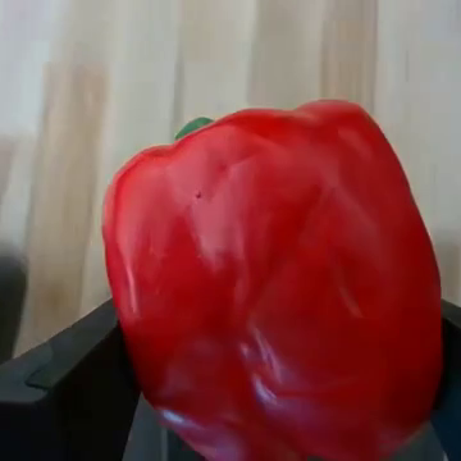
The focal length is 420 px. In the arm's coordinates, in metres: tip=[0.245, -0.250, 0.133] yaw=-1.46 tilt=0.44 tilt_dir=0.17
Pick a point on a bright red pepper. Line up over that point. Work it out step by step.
Bright red pepper: pixel (275, 282)
Spot straight below the gripper: (277, 307)
Offset right in the picture ≈ -0.003 m
Offset up in the picture ≈ 0.008 m
Picture right, in the arm's axes = (cos(yaw), sin(yaw)) = (cos(-1.46), sin(-1.46)) = (0.111, -0.994)
Picture up, in the arm's axes = (-sin(yaw), cos(yaw)) = (0.994, 0.111)
Move = offset right · picture right + offset up · picture up = -0.003 · (0.111, -0.994) + 0.008 · (0.994, 0.111) = (0.008, 0.004) m
Target = tip + move = (0.245, -0.250) + (0.008, 0.004) = (0.253, -0.246) m
Distance to move = √(0.008² + 0.004²) = 0.009 m
Lined up before the move (within 0.02 m)? 0.009 < 0.02, so yes
